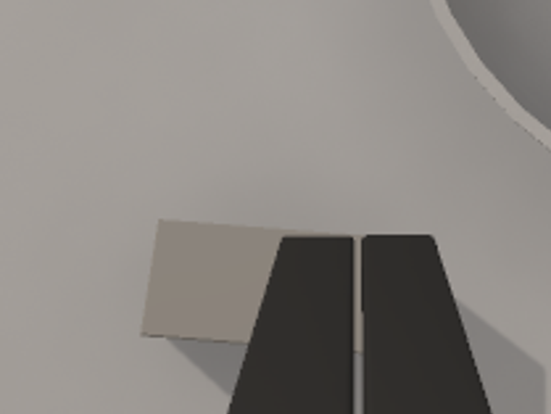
Estimate the camera's range to the spot at pixel <375, 83>.
Depth: 184 mm.
I need to know: is the spot at pixel <175, 151> over 70 mm from the camera? (Y/N)
Y
I wonder if the block at <217, 280> is further away from the camera than the spot at pixel <341, 77>. (Y/N)
N
what depth is the spot at pixel <141, 77> at
189 mm from the camera.
What's the spatial distance between the block at <217, 280> and the spot at pixel <141, 77>?
Best guess: 63 mm.
What's the straight distance from the spot at pixel <341, 77> over to the spot at pixel <175, 151>?
It comes to 46 mm.
